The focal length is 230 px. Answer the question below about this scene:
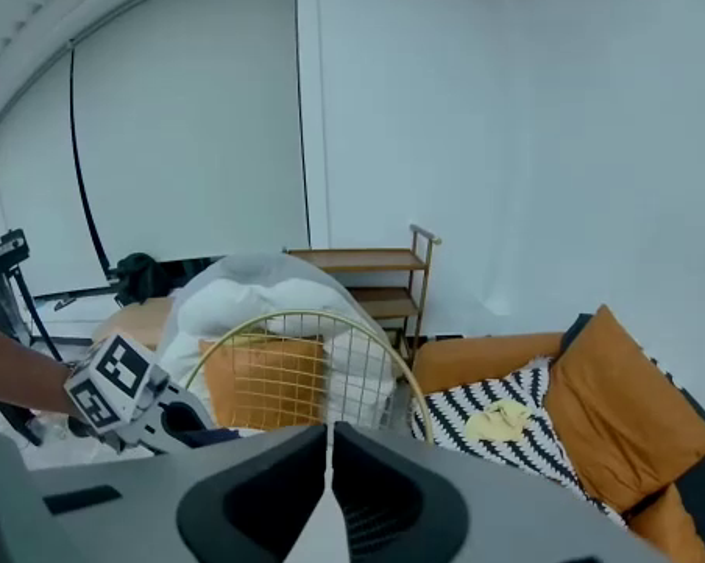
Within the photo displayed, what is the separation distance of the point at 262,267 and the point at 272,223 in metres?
0.74

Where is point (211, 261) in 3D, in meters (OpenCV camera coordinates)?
(-0.972, -0.160, 1.478)

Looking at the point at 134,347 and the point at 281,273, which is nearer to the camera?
the point at 134,347

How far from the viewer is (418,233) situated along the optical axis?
1085 millimetres

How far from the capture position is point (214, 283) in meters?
0.63

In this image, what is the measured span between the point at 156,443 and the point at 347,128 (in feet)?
4.13

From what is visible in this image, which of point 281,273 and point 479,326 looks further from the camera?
point 479,326

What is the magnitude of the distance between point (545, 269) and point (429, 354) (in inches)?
29.46

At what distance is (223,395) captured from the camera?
628 millimetres

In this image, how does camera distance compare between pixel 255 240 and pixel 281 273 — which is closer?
pixel 281 273

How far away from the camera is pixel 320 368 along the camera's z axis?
0.77 metres

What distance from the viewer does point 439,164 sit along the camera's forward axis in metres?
1.10

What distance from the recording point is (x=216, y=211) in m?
1.28

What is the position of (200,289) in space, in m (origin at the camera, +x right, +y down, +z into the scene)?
(-0.458, 0.015, 0.631)

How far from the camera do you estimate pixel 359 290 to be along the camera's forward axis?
4.265 ft

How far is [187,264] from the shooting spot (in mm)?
1445

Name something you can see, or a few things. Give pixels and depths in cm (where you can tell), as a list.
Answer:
- wooden shelf (386, 300): 118.7 cm
- white wall (585, 117)

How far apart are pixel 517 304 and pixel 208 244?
6.041 ft
